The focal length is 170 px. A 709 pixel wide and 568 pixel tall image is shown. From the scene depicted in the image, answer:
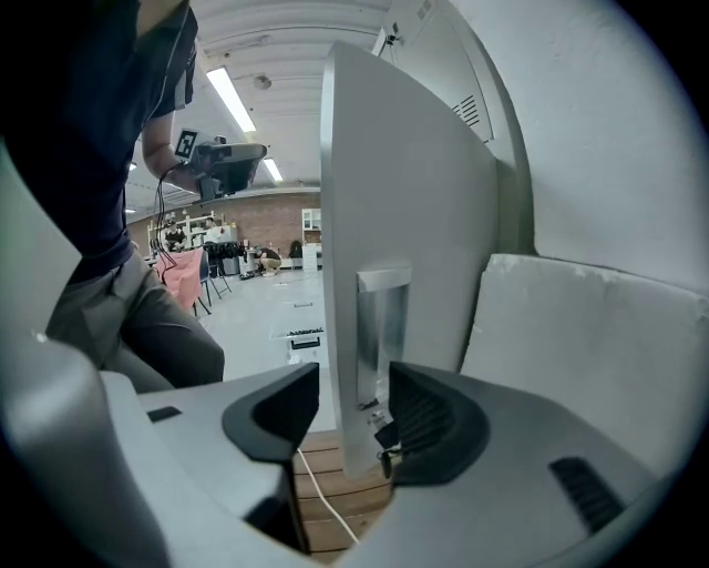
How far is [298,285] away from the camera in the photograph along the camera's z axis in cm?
307.6

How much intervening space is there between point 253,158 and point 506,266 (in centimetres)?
40.9

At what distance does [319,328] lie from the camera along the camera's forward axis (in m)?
1.488

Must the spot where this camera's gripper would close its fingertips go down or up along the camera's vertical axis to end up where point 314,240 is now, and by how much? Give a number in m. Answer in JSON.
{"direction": "up", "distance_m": 1.233}

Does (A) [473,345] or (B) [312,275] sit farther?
(B) [312,275]

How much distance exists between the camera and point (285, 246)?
4.409m

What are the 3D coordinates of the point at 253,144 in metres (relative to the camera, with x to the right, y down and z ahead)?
(-0.182, -0.248, 0.227)

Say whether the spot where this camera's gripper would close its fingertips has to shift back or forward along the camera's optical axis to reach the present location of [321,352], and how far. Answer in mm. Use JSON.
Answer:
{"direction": "forward", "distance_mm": 828}

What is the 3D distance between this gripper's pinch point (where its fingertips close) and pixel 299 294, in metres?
2.614

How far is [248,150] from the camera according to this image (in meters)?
0.228

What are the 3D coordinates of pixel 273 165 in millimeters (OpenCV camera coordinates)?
(-1833, -2641, 3170)

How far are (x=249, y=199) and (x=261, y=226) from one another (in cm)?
90.2

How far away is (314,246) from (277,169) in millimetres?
2218

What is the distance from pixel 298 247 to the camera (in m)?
4.539

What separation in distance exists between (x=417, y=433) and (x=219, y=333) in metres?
1.975

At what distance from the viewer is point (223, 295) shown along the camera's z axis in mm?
2396

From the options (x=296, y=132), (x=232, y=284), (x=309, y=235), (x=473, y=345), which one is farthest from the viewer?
(x=309, y=235)

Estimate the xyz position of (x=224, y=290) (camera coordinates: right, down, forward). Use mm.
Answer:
(-2333, 155, 2596)

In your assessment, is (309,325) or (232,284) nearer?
(309,325)

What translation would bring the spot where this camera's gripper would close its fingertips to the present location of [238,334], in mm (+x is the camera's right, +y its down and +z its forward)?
(-1117, 467, 1312)

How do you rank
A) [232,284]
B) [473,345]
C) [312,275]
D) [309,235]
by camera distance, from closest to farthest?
[473,345] < [232,284] < [312,275] < [309,235]

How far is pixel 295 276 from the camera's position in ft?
12.234

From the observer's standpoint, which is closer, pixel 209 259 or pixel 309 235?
pixel 209 259

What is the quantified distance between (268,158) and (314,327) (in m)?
3.626

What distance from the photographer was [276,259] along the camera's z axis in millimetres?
3902

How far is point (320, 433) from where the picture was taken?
508 mm

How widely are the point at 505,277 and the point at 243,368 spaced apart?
1466mm
